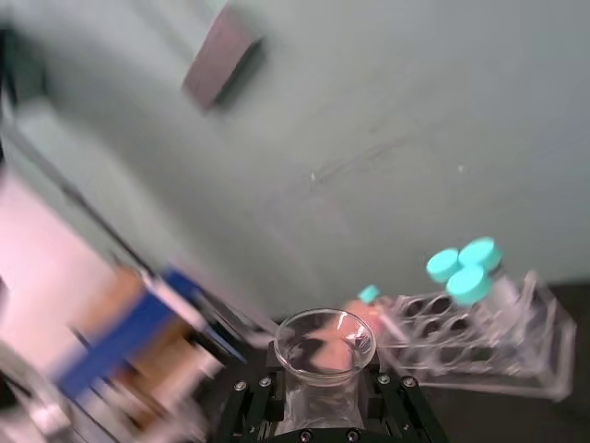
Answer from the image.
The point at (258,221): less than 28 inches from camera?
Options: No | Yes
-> No
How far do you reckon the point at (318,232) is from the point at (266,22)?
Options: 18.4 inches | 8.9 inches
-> 18.4 inches
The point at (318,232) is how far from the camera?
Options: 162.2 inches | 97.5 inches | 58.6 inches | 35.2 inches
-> 35.2 inches
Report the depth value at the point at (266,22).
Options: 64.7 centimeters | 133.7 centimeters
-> 64.7 centimeters
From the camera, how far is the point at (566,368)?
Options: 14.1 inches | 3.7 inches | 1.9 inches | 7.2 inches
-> 14.1 inches
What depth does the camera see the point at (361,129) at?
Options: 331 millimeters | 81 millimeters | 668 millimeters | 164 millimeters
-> 668 millimeters
